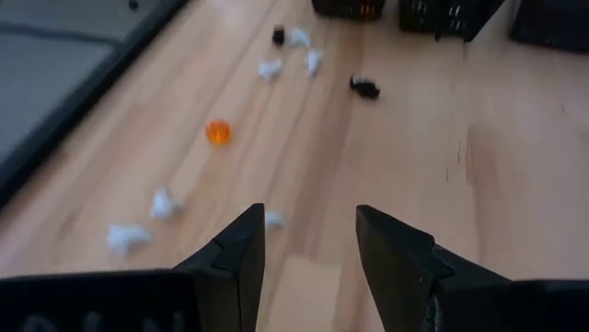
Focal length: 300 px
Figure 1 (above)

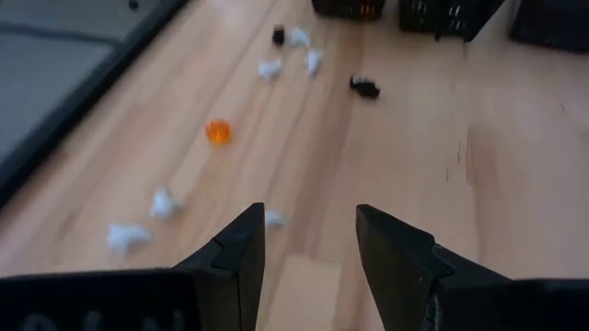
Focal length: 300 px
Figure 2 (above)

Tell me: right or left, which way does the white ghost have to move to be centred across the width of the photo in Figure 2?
right
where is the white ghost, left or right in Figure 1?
left
